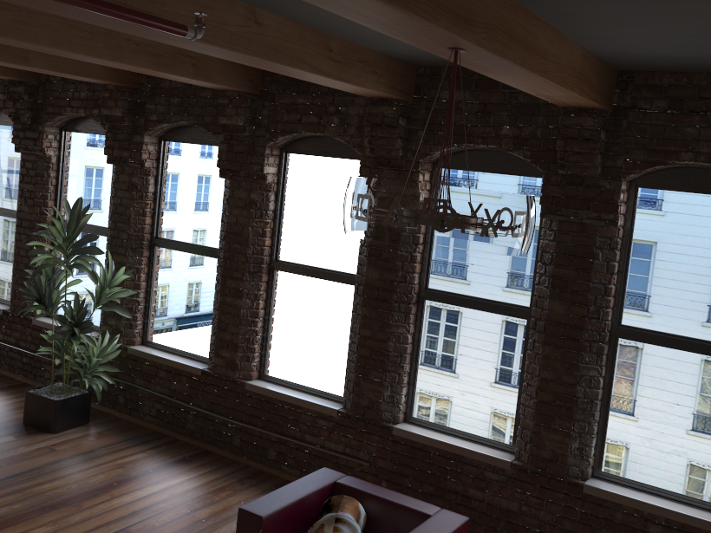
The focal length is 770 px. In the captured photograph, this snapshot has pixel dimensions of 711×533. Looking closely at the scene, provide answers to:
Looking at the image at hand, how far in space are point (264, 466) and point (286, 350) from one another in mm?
978

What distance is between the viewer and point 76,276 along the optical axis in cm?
807

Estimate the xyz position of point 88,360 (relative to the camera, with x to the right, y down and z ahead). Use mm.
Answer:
(-2448, 856, 7225)

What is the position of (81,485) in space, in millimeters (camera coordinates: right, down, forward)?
(-2058, 1649, 5971)

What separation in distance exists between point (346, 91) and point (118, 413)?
4.07 m

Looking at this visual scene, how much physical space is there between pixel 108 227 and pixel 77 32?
9.95ft

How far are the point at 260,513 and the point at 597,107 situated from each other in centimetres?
312

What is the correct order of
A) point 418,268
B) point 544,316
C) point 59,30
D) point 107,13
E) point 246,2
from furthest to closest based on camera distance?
point 418,268
point 544,316
point 59,30
point 246,2
point 107,13

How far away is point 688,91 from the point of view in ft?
15.0

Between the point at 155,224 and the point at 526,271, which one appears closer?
the point at 526,271

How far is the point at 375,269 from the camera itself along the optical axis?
5893mm

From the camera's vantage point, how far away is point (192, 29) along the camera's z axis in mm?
2923

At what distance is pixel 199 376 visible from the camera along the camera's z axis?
22.8ft

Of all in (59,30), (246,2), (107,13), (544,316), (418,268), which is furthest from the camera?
(418,268)

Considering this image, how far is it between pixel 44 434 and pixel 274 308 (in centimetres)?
231

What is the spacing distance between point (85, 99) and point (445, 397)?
4.59 meters

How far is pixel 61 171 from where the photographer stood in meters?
8.15

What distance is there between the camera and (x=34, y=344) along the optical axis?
822 centimetres

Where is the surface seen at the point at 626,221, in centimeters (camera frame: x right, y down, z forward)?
(179, -30, 500)

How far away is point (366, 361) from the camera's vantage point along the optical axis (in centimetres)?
598

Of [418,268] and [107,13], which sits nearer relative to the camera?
[107,13]

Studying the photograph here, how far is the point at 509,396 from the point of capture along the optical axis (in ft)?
18.2

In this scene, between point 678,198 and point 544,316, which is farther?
point 544,316
